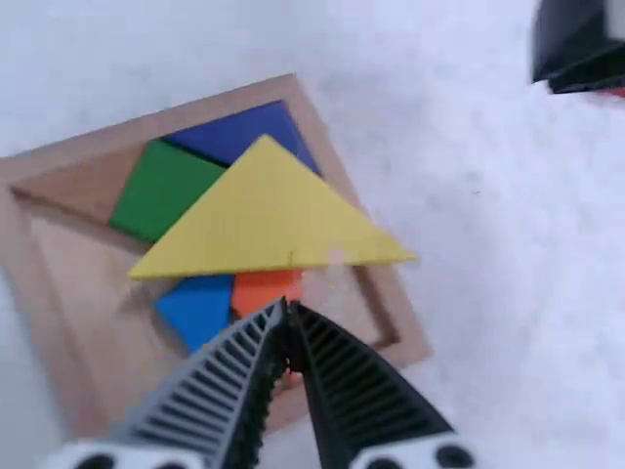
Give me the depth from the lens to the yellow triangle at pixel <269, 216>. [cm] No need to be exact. roughly 14 cm
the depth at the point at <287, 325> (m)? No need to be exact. roughly 0.11 m
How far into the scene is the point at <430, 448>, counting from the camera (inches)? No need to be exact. roughly 3 in
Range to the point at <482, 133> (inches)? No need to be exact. roughly 7 in
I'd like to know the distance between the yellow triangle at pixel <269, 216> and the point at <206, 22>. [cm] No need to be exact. roughly 8 cm
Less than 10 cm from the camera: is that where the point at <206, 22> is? no
